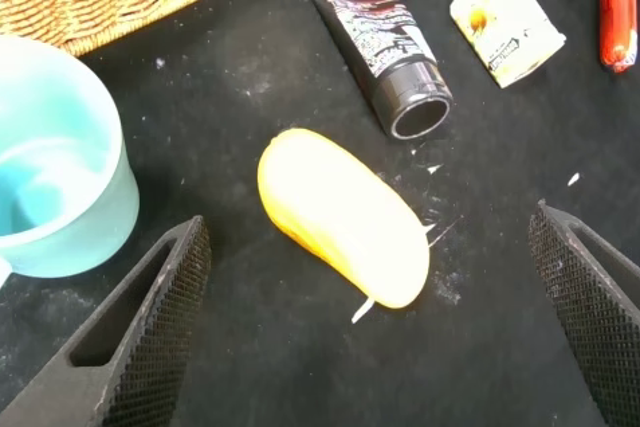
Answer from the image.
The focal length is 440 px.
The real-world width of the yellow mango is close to 6 cm.
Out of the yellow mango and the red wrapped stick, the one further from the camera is the red wrapped stick.
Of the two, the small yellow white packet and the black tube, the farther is the small yellow white packet.
